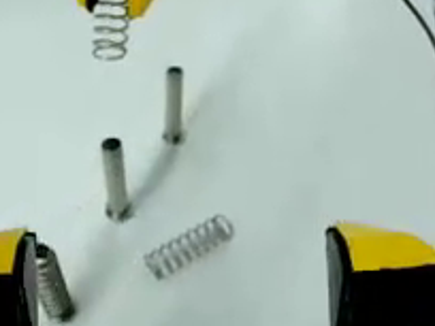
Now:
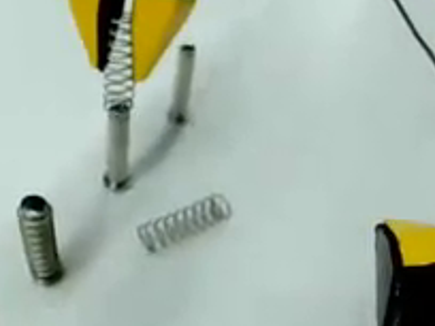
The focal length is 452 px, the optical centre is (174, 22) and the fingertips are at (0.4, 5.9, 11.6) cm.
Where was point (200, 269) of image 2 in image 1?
[209, 291]
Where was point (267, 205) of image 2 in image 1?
[270, 219]
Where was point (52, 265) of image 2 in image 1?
[63, 303]
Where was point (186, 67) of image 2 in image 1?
[176, 90]
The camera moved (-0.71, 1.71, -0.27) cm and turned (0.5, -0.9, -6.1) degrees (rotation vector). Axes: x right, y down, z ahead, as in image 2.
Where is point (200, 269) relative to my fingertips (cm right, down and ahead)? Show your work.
In image 1: (209, 291)
Lens distortion: too large to triangulate
Depth ≈ 21.6 cm
Right of the camera ≈ 1.4 cm
Down from the camera ≈ 13.2 cm
Offset = (right, down, depth) - fingertips = (1.4, 13.2, 21.6) - (0.4, 5.9, 11.6) = (1.0, 7.3, 10.0) cm
Would the fingertips close on that exact spot? no
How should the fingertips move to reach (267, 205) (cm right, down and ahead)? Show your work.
In image 1: (270, 219)
Lens distortion: too large to triangulate
Depth ≈ 26.0 cm
Right of the camera ≈ 5.8 cm
Down from the camera ≈ 11.3 cm
Offset = (right, down, depth) - fingertips = (5.8, 11.3, 26.0) - (0.4, 5.9, 11.6) = (5.4, 5.4, 14.4) cm
Would the fingertips close on that exact spot? no
